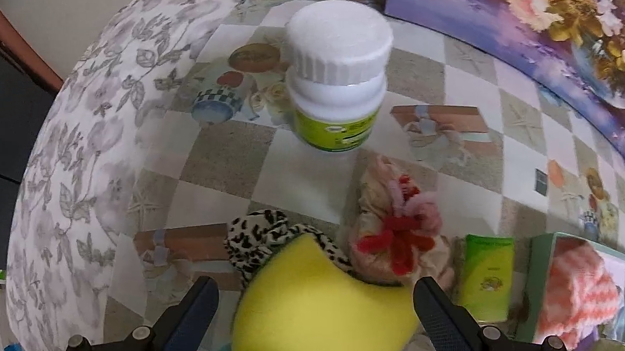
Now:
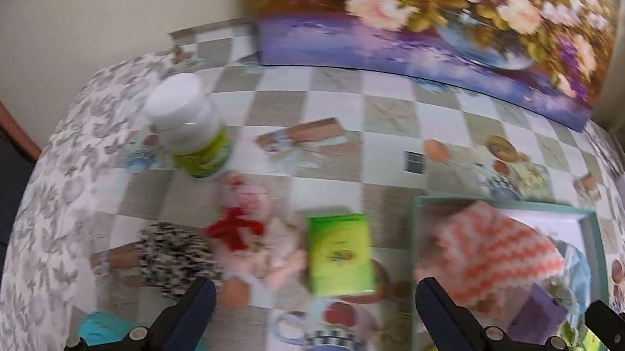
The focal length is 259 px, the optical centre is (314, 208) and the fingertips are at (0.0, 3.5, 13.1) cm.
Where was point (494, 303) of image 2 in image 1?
[574, 338]
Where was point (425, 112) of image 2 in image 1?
[548, 126]
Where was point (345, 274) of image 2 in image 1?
[489, 302]
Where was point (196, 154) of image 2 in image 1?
[348, 126]
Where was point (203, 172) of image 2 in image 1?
[336, 146]
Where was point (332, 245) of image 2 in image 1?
[486, 271]
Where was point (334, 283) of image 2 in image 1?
[481, 311]
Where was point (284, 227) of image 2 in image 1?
[442, 241]
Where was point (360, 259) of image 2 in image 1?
[503, 288]
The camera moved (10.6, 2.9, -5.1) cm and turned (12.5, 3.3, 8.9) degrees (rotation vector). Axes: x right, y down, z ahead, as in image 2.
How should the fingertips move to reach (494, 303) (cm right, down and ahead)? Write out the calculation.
Same point in image 1: (574, 338)
Lens distortion: too large to triangulate
Estimated depth ≈ 15.9 cm
Right of the camera ≈ 14.3 cm
Down from the camera ≈ 7.6 cm
From the fingertips = (right, down, depth) − fingertips = (14.3, 7.6, 15.9) − (0.0, 3.5, 13.1) = (14.3, 4.1, 2.8) cm
If I closed now, would that point be between the fingertips? no
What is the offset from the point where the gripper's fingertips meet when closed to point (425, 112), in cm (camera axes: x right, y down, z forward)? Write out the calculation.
Same point in image 1: (548, 126)
Lens distortion: too large to triangulate
Estimated depth ≈ 27.6 cm
Right of the camera ≈ 13.5 cm
Down from the camera ≈ -11.7 cm
From the fingertips = (right, down, depth) − fingertips = (13.5, -11.7, 27.6) − (0.0, 3.5, 13.1) = (13.5, -15.2, 14.5) cm
If I closed now, would that point be between the fingertips? no
